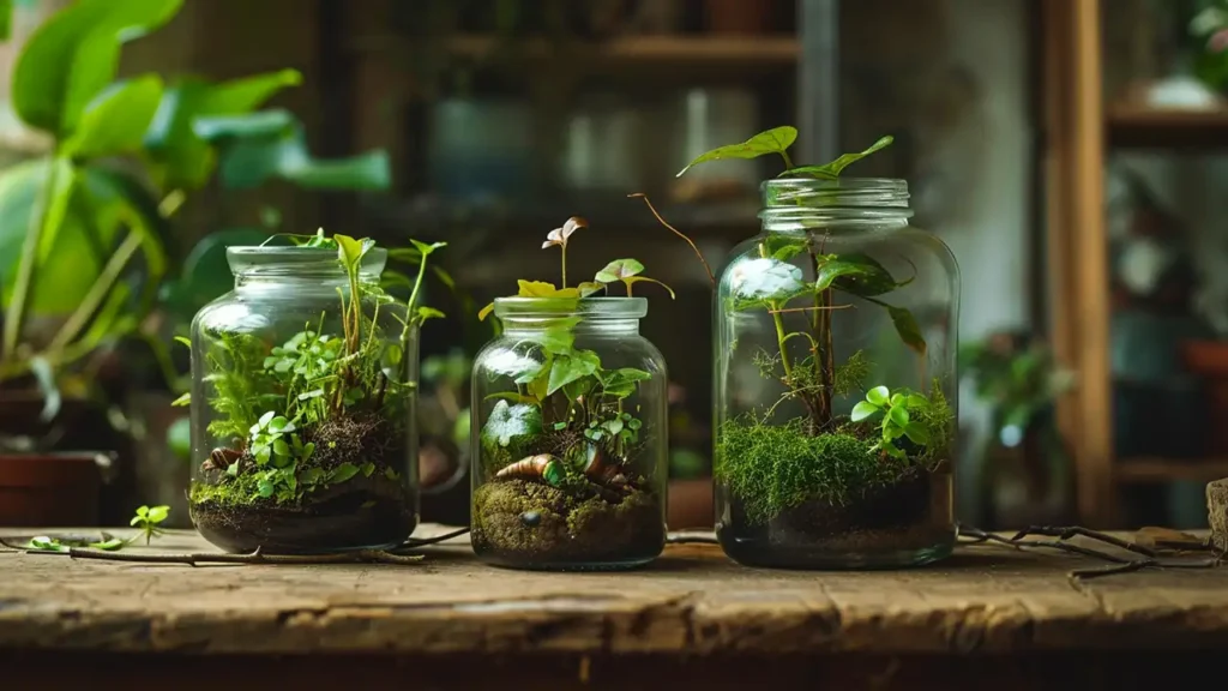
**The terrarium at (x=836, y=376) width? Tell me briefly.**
Just about 14 cm.

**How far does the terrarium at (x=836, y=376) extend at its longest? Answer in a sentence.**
It's 23 cm long.

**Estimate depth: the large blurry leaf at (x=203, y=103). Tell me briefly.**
Approximately 175 cm.

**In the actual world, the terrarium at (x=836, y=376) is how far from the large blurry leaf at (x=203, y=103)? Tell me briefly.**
Around 85 cm.

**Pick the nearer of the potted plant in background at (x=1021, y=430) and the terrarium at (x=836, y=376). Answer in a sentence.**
The terrarium sits closer.

